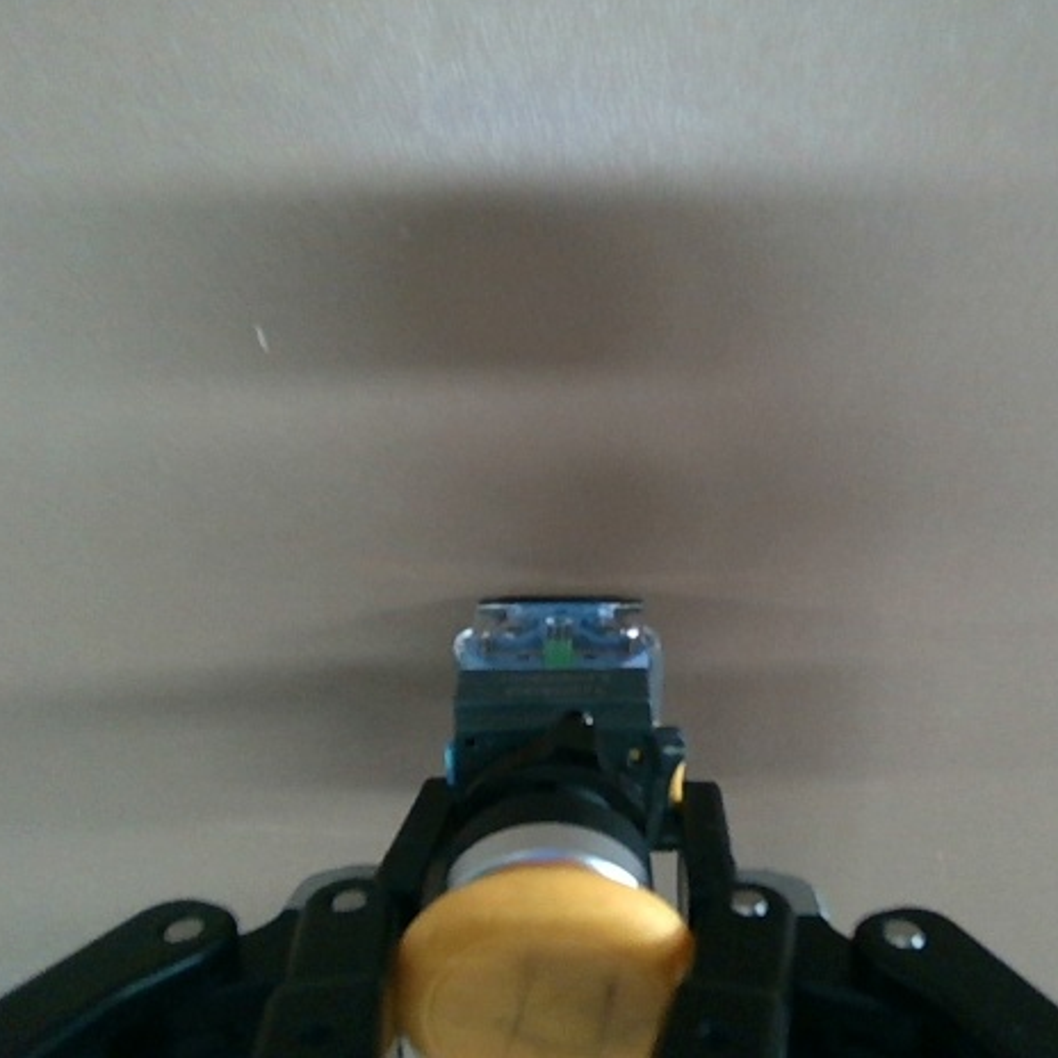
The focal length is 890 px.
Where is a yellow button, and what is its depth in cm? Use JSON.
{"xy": [541, 961], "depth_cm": 10.3}
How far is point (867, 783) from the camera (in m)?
0.195
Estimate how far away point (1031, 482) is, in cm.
17.2
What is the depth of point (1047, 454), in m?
0.171
